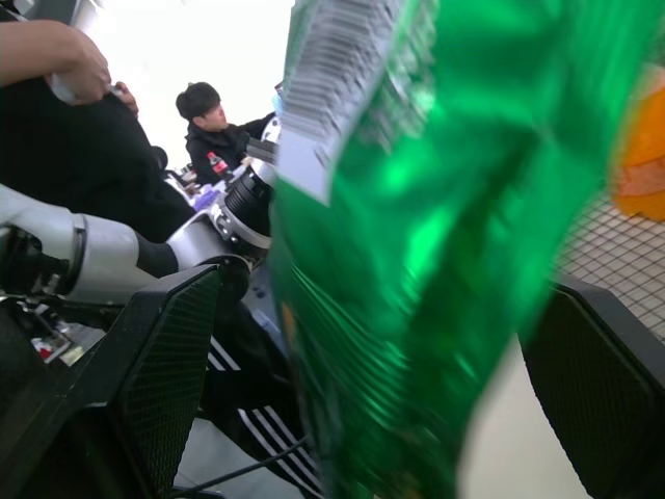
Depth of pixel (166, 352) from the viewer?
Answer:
7.0 centimetres.
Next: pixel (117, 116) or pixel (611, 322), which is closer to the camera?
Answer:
Pixel (611, 322).
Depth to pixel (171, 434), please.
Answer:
7.1 centimetres.
